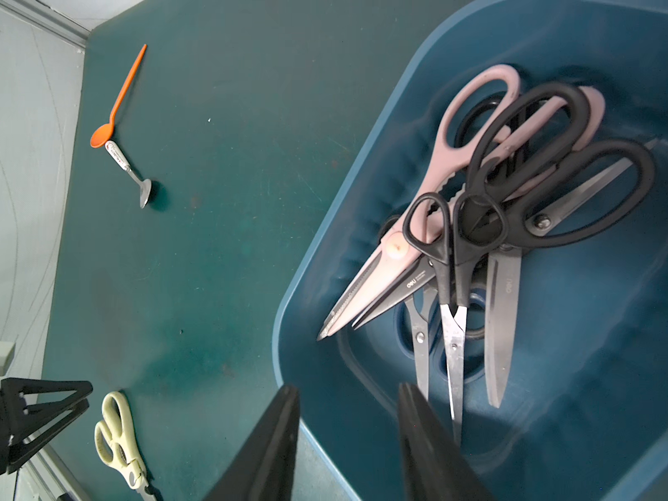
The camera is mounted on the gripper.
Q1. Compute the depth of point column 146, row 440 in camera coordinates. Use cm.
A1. About 35.0 centimeters.

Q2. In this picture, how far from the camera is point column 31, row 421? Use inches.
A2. About 12.1 inches.

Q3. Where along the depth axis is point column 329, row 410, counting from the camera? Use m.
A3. The camera is 0.185 meters from point column 329, row 410.

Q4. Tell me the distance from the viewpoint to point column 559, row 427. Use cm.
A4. Its depth is about 15.2 centimeters.

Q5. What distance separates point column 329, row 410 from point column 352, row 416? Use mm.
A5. ~17 millimeters

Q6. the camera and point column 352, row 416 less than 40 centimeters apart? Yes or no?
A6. Yes.

